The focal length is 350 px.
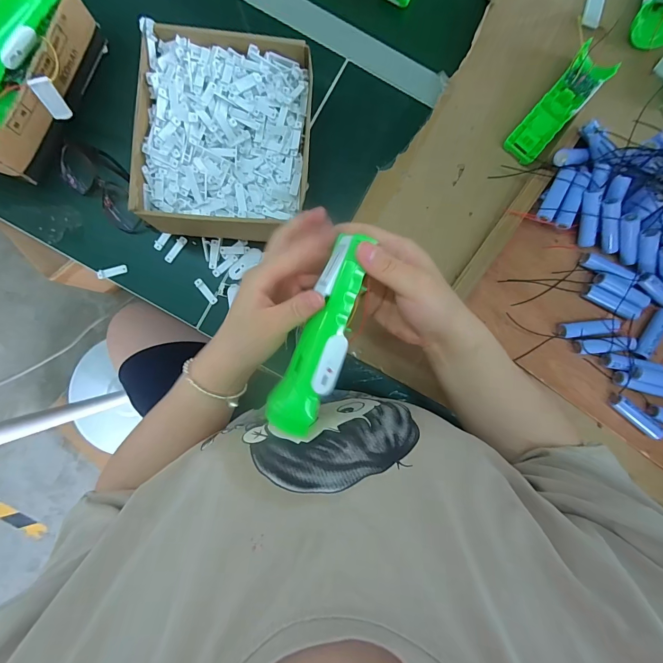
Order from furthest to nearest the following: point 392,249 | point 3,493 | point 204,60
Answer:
point 3,493 > point 204,60 > point 392,249

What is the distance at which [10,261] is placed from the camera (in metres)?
1.128

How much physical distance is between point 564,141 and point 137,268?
0.557 meters

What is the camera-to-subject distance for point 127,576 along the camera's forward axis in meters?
0.213

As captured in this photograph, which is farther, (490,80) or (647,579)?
(490,80)

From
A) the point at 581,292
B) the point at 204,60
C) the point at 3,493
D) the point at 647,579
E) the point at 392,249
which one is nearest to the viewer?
the point at 647,579

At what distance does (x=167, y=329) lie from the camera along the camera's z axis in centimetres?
59.7

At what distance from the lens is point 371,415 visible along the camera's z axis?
0.305 metres

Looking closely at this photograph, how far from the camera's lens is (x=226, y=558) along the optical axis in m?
0.205

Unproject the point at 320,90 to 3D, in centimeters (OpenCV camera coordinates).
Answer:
(-1.4, -30.7, 44.6)

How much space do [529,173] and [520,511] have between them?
15.95 inches

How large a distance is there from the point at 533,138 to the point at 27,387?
152.5cm

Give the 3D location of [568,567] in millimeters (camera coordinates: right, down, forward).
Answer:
(125, 125, 185)

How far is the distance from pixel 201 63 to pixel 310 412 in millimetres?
399

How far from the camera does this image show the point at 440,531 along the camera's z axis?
0.202 m

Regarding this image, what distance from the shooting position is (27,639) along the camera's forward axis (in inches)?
7.24

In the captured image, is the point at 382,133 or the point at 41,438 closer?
the point at 382,133

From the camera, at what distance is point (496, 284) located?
0.442m

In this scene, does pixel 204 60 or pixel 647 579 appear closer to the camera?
pixel 647 579

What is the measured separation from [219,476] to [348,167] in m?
0.388

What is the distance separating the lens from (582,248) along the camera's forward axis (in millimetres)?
436

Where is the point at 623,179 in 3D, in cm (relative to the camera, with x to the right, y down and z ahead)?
(33.0, -17.1, 39.5)

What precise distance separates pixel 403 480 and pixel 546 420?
7.75 inches
